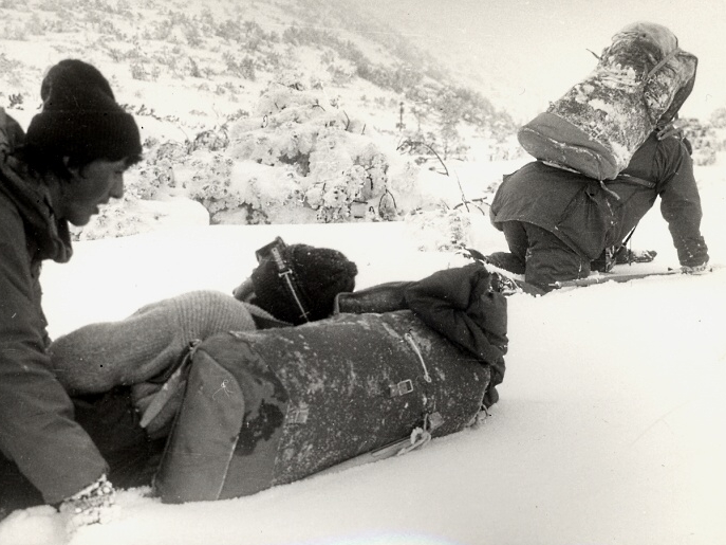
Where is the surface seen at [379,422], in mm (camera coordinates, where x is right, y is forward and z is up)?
(45, 1747, -400)

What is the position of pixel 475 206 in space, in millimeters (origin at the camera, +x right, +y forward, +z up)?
(750, 4382, 439)

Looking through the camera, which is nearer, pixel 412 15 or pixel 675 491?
pixel 675 491

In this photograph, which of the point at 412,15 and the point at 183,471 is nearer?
the point at 183,471

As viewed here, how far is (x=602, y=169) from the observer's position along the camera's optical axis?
10.9ft

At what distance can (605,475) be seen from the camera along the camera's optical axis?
177 centimetres

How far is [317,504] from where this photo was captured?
163 centimetres

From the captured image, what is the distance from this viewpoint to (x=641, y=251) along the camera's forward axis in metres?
3.93

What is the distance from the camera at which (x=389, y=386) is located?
174cm

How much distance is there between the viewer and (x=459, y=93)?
371 cm

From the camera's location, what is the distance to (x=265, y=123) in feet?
13.1

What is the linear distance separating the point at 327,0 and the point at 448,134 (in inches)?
91.0

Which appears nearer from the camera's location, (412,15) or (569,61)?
(412,15)

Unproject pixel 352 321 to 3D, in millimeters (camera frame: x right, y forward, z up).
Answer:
(-30, 1829, -136)

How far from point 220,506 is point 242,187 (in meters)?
2.64

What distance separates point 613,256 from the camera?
3664 mm

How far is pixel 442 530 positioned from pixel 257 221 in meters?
2.62

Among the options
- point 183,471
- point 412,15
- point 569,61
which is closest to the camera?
point 183,471

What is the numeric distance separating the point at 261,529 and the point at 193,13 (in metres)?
2.03

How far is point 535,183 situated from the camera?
3475 millimetres

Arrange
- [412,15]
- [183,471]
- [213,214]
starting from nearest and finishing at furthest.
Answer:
1. [183,471]
2. [412,15]
3. [213,214]

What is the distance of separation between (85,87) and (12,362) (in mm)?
629

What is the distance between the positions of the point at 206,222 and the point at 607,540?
9.31ft
